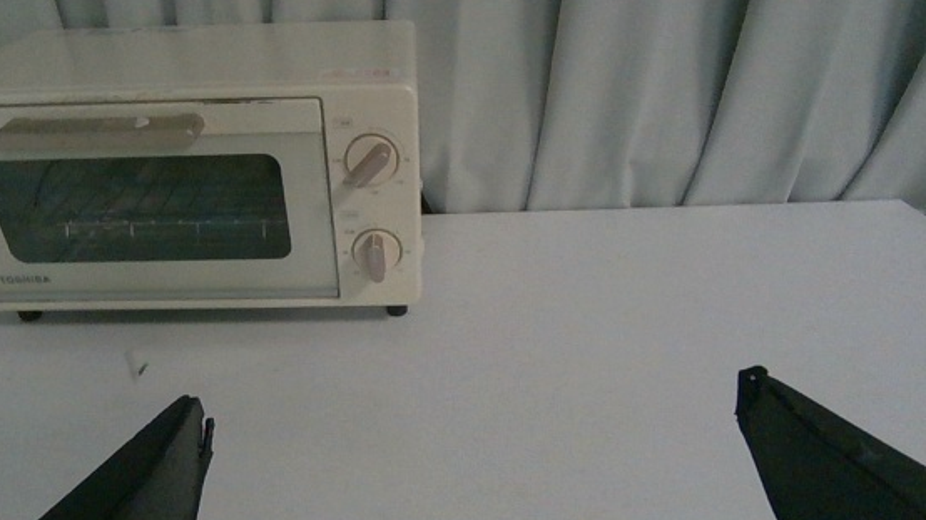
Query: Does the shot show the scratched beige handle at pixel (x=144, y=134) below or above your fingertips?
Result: above
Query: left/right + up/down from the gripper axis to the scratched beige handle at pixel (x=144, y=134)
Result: left 15.7 centimetres, then down 6.8 centimetres
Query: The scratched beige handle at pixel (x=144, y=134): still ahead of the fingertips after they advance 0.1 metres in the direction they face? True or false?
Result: true
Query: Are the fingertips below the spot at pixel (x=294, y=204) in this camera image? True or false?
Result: true
